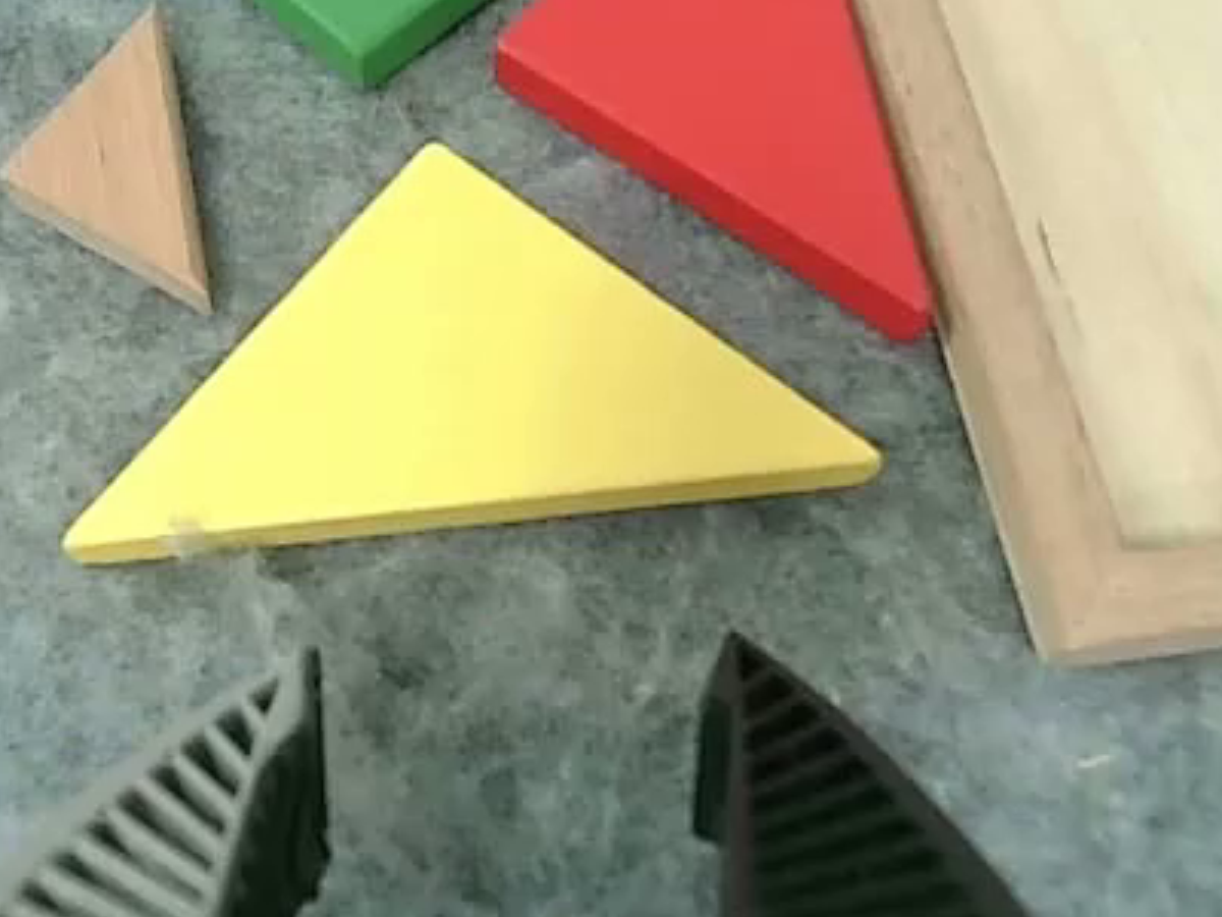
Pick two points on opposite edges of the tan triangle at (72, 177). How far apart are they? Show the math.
Real span ≈ 2.4 cm
Edge pixels: (6, 189), (187, 158)
Span in pixels = √((187 − 6)² + (189 − 158)²) = 184 px
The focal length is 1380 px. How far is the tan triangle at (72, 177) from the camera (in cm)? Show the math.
Distance from the camera = focal length × real span ÷ span in pixels = 1380 × 2.4 ÷ 184 = 18.0 cm
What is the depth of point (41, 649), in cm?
15.8
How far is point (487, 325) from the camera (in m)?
0.166
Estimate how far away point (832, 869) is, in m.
0.098
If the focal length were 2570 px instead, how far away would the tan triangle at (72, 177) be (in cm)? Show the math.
Distance from the camera = focal length × real span ÷ span in pixels = 2570 × 2.4 ÷ 184 = 33.5 cm
